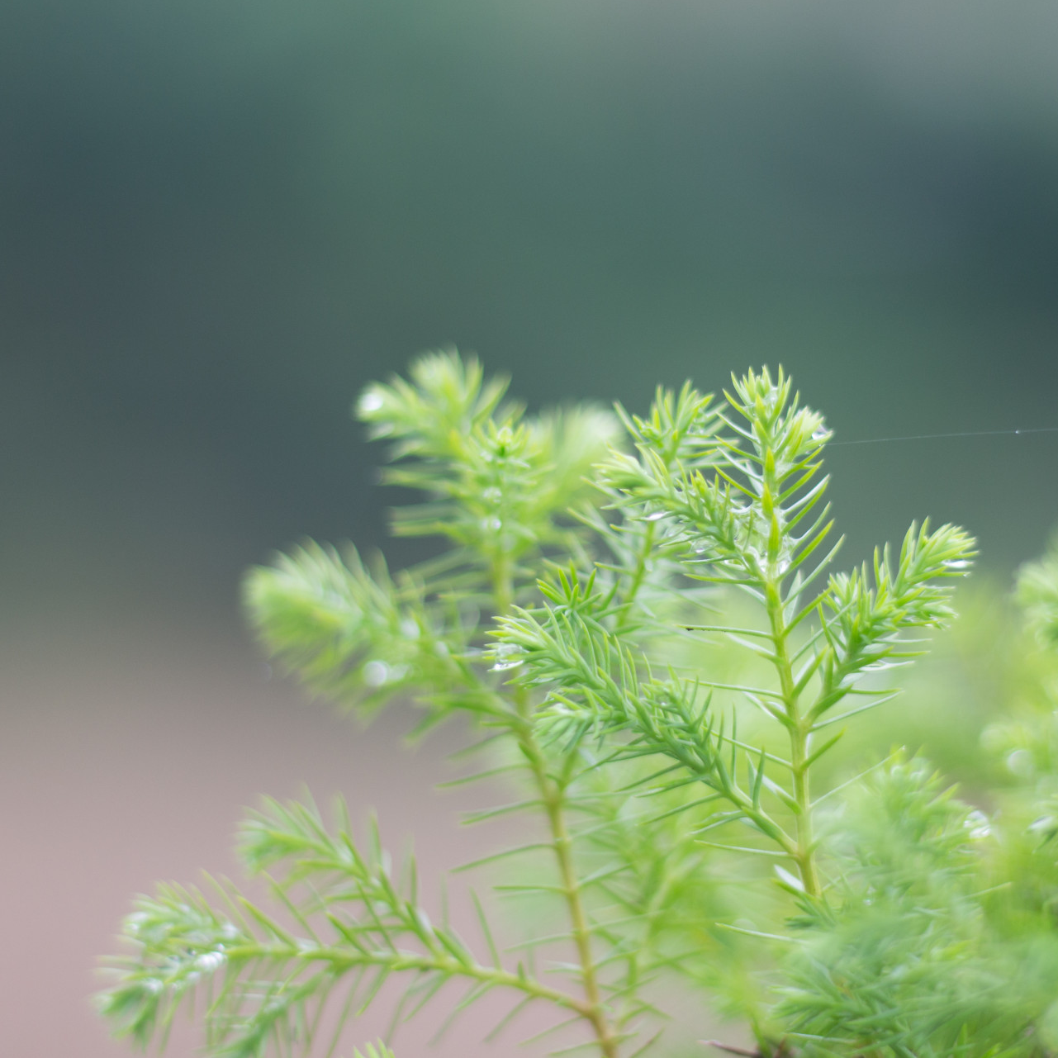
Depth ordering question: the spot at (391, 652) in front of the spot at (762, 566) relative to the camera?
=> No
Camera-to-plant stem at (789, 688) range (inches)?
=> 4.9
What's the depth of the spot at (443, 396) in this frame (inches)?
=> 6.5
how about the spot at (283, 616), is it farther than 10 inches from the camera
=> No
Work out how far the spot at (443, 396) is from the plant stem at (789, 688). Report lengths in inches.
=> 2.6
